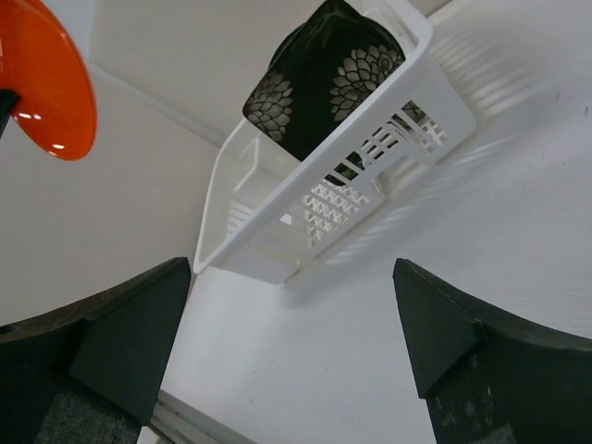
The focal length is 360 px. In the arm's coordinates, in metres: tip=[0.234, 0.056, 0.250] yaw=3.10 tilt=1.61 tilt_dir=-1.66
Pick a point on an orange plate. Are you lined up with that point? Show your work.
Orange plate: at (42, 65)
Spot straight below the gripper: (541, 395)
Error right in the picture: about -0.161 m
Error up in the picture: about 0.229 m
Picture right, in the arm's axes = (cos(yaw), sin(yaw)) = (cos(3.10), sin(3.10)) = (-0.999, 0.042)
Picture up, in the arm's axes = (-sin(yaw), cos(yaw)) = (-0.042, -0.999)
Move = error right * picture right + error up * picture up = -0.161 * (-0.999, 0.042) + 0.229 * (-0.042, -0.999) = (0.151, -0.236) m
New position = tip + move = (0.234, 0.056) + (0.151, -0.236) = (0.385, -0.180) m
Length of the move = sqrt(0.151^2 + (-0.236)^2) = 0.280 m
Lined up (within 0.02 m)? 0.280 >= 0.02, so no
